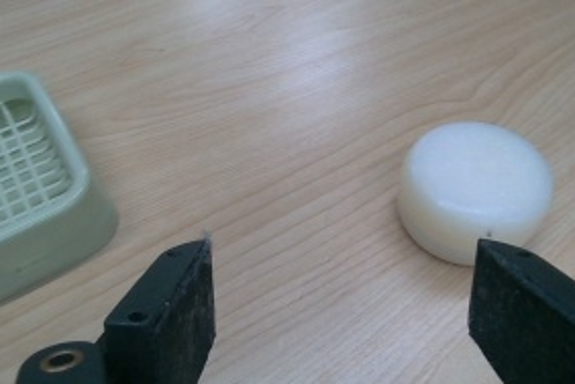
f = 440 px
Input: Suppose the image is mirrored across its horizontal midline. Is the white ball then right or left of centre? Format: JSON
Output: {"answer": "right"}
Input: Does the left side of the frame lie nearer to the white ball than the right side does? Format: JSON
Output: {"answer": "no"}
